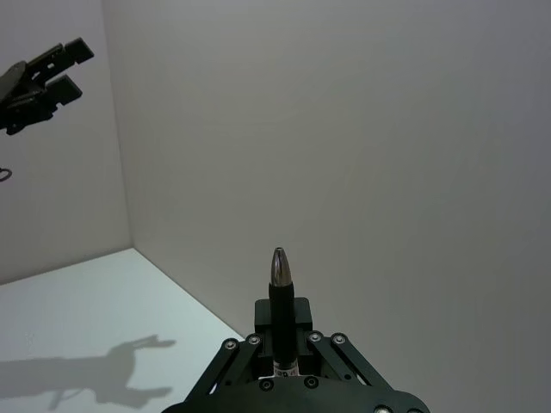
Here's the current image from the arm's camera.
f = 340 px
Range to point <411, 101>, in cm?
28.2 centimeters
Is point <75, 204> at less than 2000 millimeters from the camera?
yes
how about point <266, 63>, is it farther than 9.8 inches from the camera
yes
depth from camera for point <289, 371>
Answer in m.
0.140 meters
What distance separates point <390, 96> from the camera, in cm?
29.5 centimeters
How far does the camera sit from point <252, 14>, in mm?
391 millimeters
